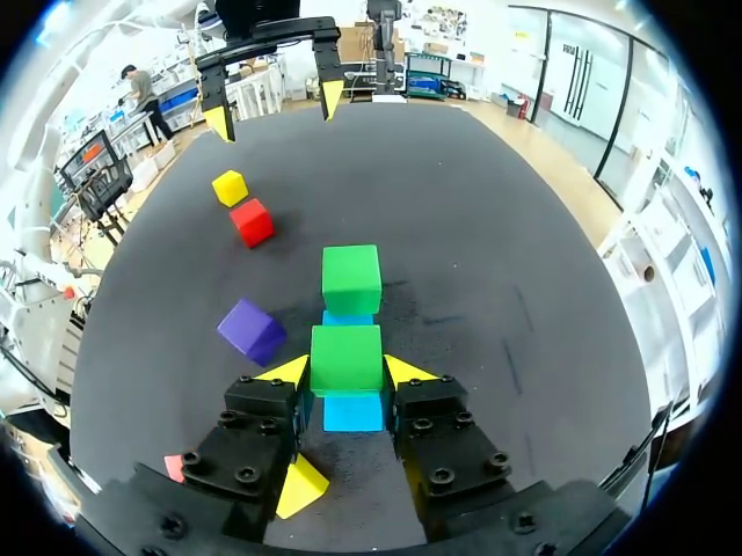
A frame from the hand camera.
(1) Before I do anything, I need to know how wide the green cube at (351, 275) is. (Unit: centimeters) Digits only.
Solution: 2.9
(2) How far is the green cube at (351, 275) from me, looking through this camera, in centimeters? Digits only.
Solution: 12.6
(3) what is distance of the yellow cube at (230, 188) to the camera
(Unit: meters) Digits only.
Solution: 0.249
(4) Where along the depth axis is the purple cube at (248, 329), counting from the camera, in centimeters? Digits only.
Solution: 13.9
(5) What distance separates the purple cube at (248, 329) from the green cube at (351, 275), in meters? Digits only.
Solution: 0.074
